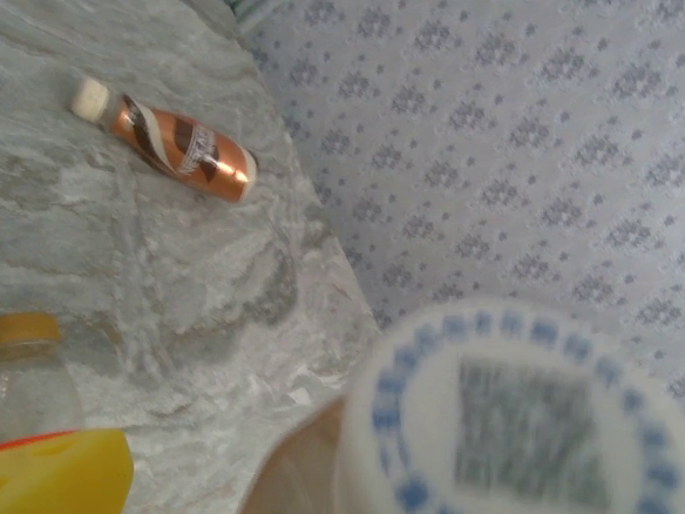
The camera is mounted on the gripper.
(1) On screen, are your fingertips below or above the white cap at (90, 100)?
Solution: below
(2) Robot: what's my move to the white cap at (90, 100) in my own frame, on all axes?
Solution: 21.6 centimetres to the left; 4.6 centimetres up; 32.5 centimetres forward
